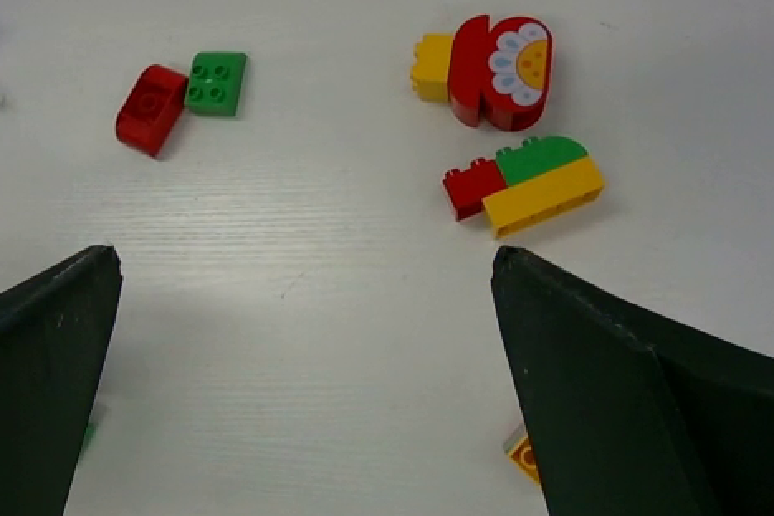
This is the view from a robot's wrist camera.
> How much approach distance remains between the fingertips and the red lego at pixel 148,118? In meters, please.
0.239 m more.
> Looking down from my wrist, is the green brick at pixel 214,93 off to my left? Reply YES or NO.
YES.
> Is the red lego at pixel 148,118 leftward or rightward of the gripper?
My answer: left.
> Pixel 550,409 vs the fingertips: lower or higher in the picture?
Pixel 550,409 is lower in the picture.
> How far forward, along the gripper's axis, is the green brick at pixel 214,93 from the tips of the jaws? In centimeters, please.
About 24.6 cm, forward only.
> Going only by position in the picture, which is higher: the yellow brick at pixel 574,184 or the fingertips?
In the picture, the yellow brick at pixel 574,184 appears higher than the fingertips.
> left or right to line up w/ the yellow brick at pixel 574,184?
I'd say right.
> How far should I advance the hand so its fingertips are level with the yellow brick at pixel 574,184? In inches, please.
5.7 in from the fingertips.
